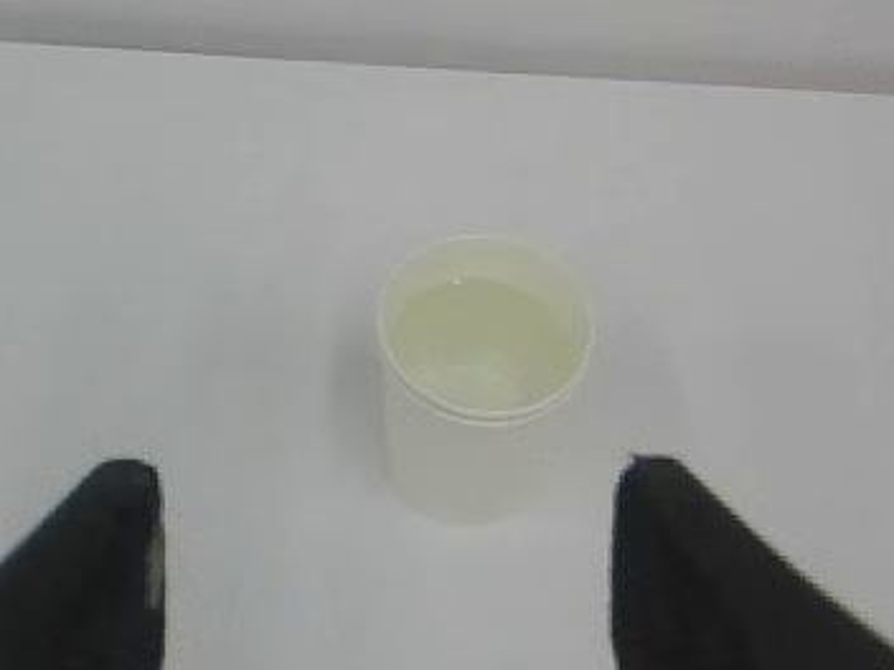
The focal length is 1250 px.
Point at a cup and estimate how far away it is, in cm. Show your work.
Location: (486, 379)
Opposite edges: (476, 237), (500, 517)
Apparent size = sqrt((500 - 476)^2 + (517 - 237)^2) = 281 px
Real size ≈ 10.2 cm
Depth = focal length * real size / apparent size = 1250 * 10.2 / 281 = 45.4 cm
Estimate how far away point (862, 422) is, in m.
0.495
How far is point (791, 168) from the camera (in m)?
0.595
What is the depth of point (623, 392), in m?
0.500
